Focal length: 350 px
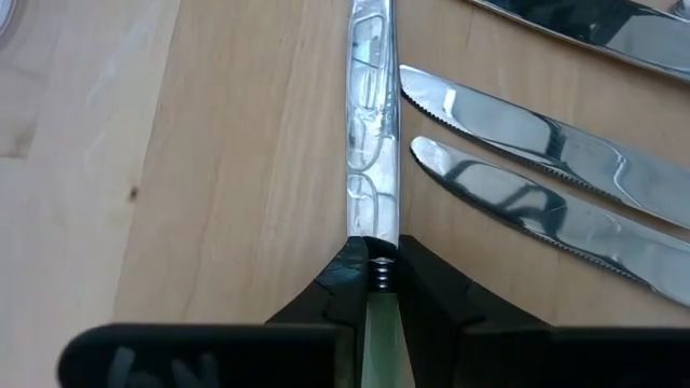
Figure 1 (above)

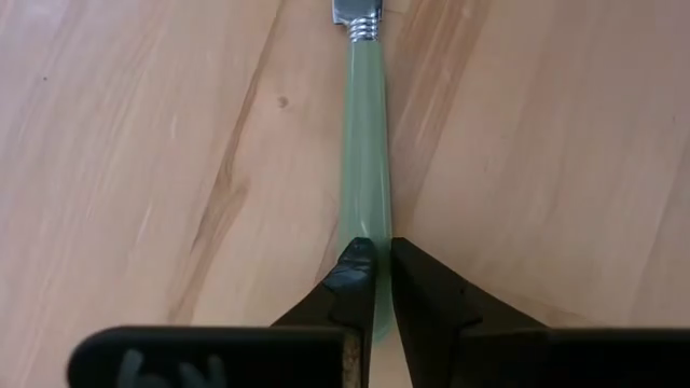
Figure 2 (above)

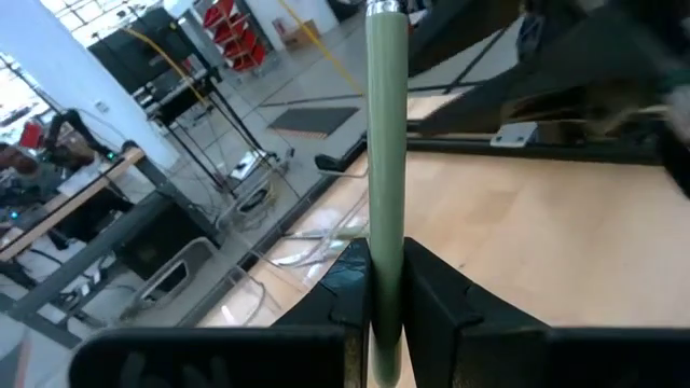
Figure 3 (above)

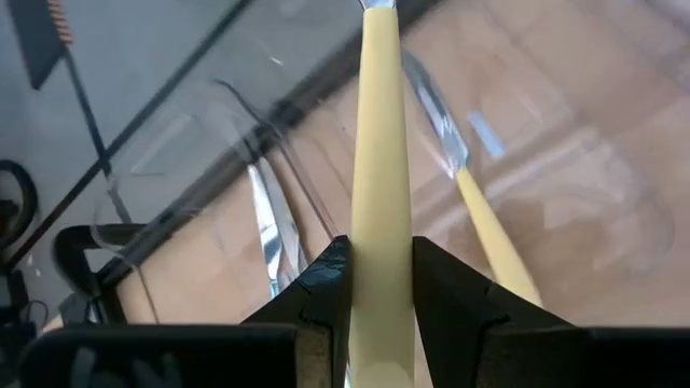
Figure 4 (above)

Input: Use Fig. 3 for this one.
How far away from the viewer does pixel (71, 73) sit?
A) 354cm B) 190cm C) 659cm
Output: A) 354cm
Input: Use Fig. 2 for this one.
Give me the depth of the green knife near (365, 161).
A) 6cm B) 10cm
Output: B) 10cm
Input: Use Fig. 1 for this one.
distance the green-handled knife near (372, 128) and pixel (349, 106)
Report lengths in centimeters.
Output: 1cm.
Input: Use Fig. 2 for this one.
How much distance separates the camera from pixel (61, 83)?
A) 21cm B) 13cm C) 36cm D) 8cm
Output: B) 13cm
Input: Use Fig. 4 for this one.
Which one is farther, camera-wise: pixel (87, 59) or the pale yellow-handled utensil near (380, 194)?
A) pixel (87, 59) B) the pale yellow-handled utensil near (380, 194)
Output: A) pixel (87, 59)
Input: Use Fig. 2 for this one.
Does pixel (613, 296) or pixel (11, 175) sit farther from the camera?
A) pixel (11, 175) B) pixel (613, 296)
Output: A) pixel (11, 175)
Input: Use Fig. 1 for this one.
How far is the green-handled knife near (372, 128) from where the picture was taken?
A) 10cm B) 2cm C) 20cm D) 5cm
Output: A) 10cm
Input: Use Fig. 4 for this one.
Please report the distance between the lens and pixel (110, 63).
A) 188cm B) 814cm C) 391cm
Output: A) 188cm
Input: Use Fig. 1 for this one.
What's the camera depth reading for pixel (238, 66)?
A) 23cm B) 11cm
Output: B) 11cm
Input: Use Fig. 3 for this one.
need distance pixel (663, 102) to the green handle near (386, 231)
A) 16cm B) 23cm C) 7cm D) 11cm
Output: D) 11cm
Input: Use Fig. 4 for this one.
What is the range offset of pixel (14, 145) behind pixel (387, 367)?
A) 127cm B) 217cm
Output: B) 217cm
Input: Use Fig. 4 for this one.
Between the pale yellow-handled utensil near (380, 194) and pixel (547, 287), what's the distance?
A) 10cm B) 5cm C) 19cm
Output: C) 19cm
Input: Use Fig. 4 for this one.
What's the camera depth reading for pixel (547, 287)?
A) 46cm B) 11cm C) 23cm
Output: C) 23cm
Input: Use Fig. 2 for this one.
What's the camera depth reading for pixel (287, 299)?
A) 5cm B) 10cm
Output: B) 10cm
